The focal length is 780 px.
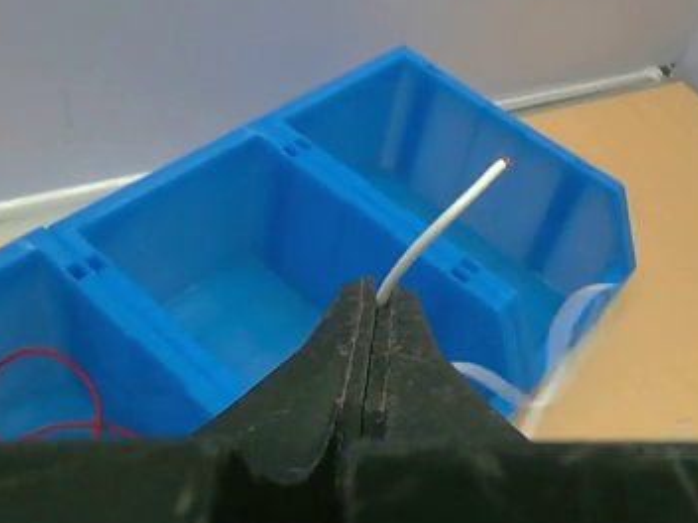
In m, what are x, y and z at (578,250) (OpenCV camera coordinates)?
(0.174, -0.008, 0.577)

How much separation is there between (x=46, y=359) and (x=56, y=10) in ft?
0.693

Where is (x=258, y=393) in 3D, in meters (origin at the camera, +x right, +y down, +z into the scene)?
(-0.011, 0.016, 0.095)

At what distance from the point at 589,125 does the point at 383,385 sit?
2.334 ft

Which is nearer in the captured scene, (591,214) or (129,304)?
(129,304)

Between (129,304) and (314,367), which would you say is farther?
(129,304)

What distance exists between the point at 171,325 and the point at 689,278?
0.438 m

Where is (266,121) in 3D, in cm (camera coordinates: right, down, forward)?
(-5.2, -9.0, 50.2)

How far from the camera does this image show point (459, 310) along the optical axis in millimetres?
454

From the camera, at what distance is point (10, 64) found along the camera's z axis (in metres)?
0.496

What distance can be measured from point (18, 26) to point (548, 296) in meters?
0.407

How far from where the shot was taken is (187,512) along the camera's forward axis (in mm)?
38

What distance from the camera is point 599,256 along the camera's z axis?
56.6 centimetres

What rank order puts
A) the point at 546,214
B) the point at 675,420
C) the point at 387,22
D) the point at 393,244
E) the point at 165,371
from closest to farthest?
the point at 165,371 < the point at 393,244 < the point at 675,420 < the point at 546,214 < the point at 387,22

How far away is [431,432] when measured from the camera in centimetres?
7.9

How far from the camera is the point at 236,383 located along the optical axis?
377mm

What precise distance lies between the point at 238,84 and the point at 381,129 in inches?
4.53

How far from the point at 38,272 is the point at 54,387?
0.086 meters

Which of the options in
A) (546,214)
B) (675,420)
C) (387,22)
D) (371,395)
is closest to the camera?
(371,395)

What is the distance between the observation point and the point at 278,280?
555 mm

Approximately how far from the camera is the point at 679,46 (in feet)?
2.765

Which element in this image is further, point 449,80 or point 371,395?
point 449,80

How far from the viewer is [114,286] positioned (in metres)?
0.403
